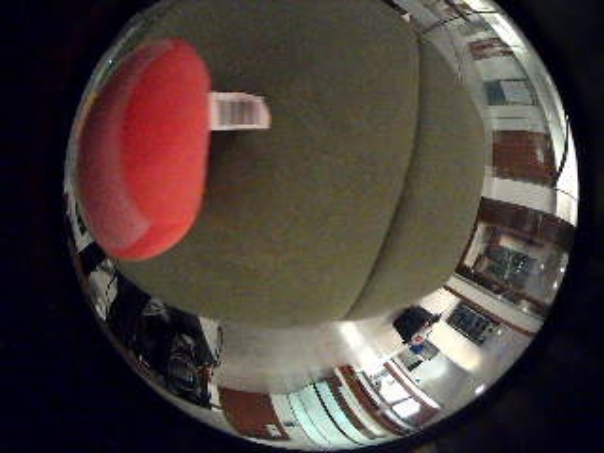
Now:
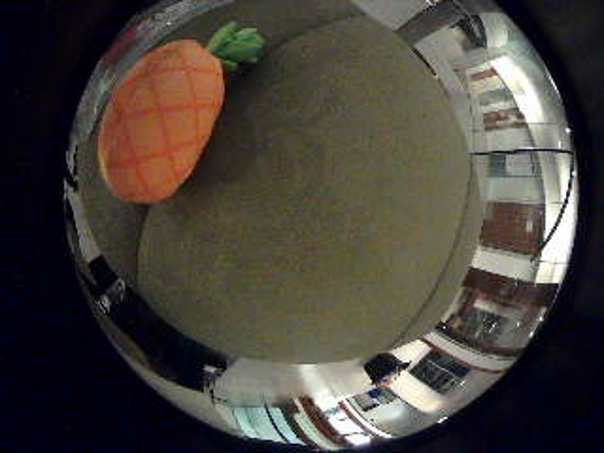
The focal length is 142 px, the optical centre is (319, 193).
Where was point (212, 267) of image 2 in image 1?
moved
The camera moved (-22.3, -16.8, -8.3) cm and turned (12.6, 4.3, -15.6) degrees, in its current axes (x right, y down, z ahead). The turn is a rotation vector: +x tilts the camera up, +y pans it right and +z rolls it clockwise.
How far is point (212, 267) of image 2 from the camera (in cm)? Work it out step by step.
Same point in image 1: it moved, so can't triangulate
Estimated depth ≈ 10.0 cm
